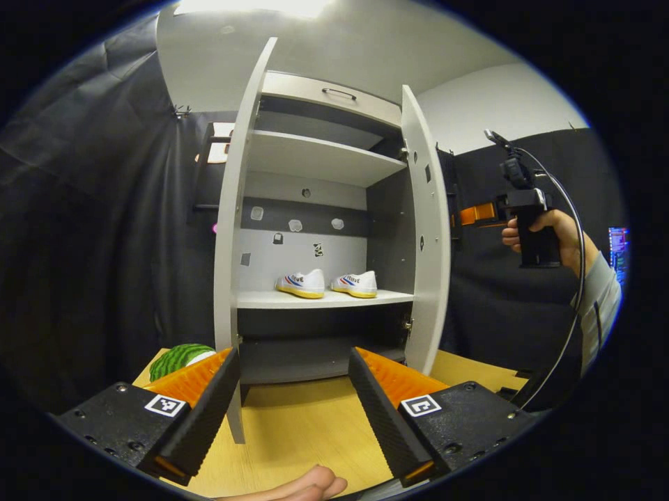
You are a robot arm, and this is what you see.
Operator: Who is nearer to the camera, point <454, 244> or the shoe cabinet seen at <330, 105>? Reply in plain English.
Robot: The shoe cabinet seen at <330, 105>, I think.
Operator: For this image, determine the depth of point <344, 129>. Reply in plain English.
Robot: Around 676 millimeters.
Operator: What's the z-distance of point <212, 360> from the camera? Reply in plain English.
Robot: Estimated at 112 millimeters.
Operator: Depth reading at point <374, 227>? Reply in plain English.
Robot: Point <374, 227> sits about 820 millimeters away.
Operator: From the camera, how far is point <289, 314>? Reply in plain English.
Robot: It's roughly 696 millimeters from the lens.
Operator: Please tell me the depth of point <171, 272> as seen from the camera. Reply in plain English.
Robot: It's about 729 millimeters away.
